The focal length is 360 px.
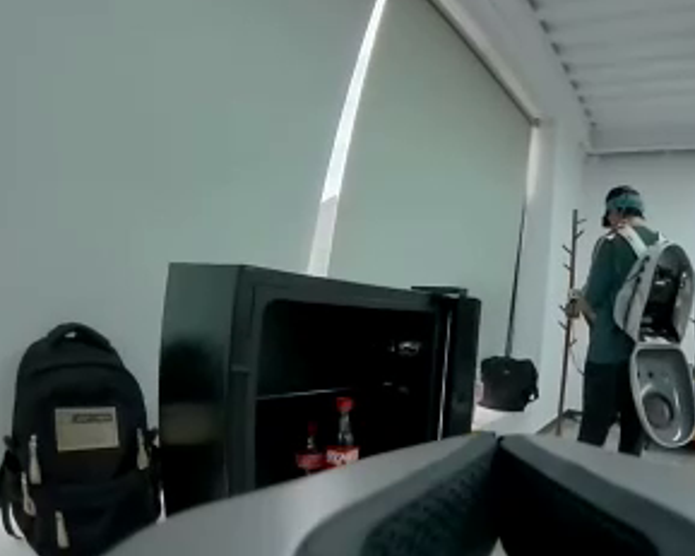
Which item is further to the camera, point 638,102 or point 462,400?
point 638,102

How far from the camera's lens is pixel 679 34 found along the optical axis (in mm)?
1344

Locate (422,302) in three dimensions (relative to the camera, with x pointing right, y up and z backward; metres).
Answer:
(0.120, -0.040, -0.596)

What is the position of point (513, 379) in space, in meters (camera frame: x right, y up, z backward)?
(0.980, -0.648, -2.041)

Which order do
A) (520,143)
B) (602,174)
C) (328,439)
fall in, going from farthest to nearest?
(602,174)
(520,143)
(328,439)

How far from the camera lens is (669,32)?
1370 mm

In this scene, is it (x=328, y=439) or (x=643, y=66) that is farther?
(x=643, y=66)

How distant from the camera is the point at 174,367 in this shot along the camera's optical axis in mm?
584

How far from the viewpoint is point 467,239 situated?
197.7cm

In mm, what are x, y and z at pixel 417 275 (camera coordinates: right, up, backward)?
(320, 10, -1706)

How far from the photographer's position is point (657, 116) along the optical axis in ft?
7.322

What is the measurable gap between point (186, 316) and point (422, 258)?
1.312 m

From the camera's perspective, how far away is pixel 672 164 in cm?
235.9

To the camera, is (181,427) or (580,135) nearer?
(181,427)

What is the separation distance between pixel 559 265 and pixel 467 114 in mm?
1468

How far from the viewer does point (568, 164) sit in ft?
8.558

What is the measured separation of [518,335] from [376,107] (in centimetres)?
195.0

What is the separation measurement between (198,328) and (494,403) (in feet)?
6.589

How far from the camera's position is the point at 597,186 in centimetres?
291.1

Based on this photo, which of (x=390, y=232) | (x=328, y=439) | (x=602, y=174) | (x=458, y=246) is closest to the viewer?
(x=328, y=439)

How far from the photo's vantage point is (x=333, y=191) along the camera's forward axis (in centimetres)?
135.7

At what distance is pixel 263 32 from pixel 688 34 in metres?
2.451

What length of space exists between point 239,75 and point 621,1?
210.0 cm
